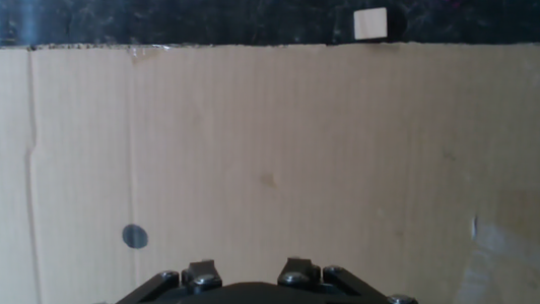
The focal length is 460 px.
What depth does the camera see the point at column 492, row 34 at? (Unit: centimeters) I'd estimate 33.7 centimeters.
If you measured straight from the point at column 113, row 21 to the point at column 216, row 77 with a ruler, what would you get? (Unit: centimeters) About 9.3 centimeters, straight-line.
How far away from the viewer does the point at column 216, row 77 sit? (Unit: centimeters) That's 35.2 centimeters.
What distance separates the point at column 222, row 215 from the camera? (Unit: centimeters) Estimated at 37.3 centimeters.
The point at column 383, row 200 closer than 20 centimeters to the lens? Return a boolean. False
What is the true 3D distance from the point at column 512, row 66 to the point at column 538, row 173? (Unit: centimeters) Roughly 8.2 centimeters.
